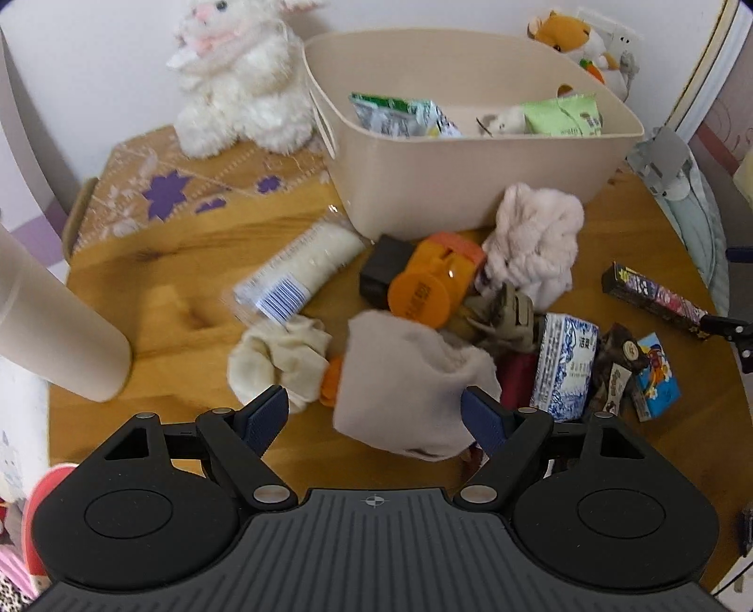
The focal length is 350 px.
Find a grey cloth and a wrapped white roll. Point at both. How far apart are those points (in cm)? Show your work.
Grey cloth: pixel (414, 391), depth ≈ 15.5 cm
Wrapped white roll: pixel (301, 273), depth ≈ 24.1 cm
Difference in the image plane ≈ 9.2 cm
Depth difference = 24.1 - 15.5 = 8.6 cm
Straight-line distance = √(difference in the image plane² + depth difference²) = √(9.2² + 8.6²) = 12.6 cm
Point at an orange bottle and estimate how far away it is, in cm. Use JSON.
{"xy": [428, 283], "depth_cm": 18.8}
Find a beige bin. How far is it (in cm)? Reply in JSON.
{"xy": [471, 189], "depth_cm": 22.5}
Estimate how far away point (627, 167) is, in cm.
37.9
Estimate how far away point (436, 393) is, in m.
0.155
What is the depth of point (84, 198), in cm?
30.7
